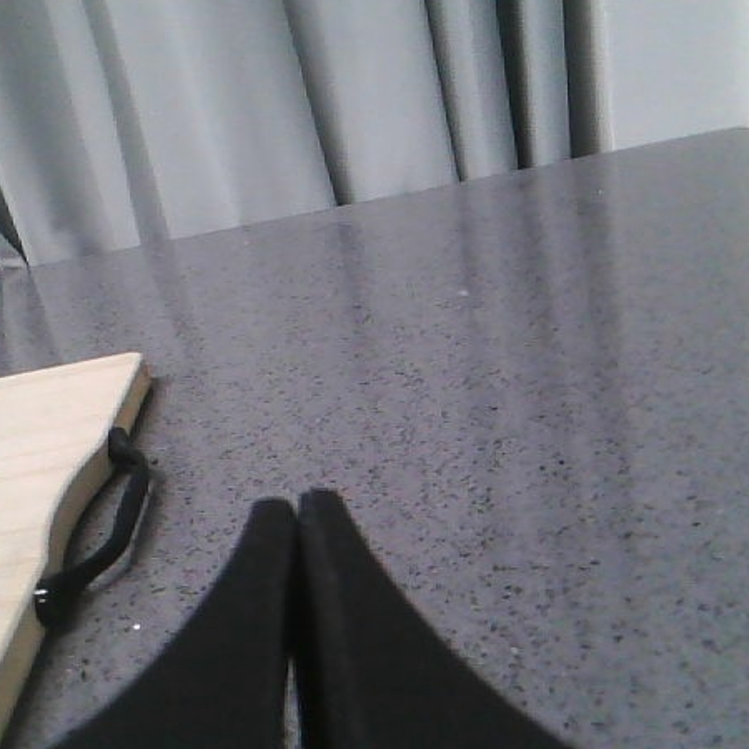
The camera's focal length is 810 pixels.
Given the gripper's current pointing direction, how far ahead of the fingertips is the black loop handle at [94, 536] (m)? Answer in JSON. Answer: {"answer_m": 0.168}
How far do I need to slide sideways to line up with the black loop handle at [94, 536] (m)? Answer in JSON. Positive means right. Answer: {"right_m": -0.078}
